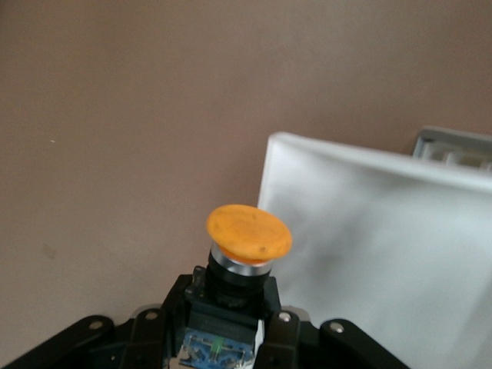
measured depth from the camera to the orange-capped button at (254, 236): 5.0 inches
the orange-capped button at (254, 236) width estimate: 1.5 inches
